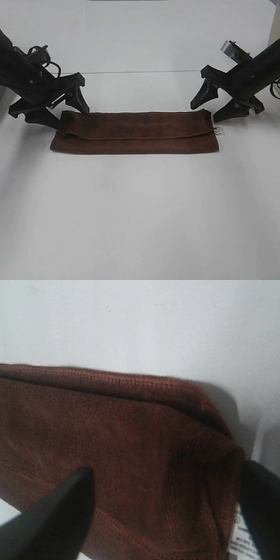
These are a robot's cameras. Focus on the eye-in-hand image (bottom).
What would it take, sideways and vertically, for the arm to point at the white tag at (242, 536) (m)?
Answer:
right 0.039, down 0.039
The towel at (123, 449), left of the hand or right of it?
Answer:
left
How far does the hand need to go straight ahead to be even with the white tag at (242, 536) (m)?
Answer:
0.012
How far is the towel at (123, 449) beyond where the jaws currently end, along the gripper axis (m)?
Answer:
0.048
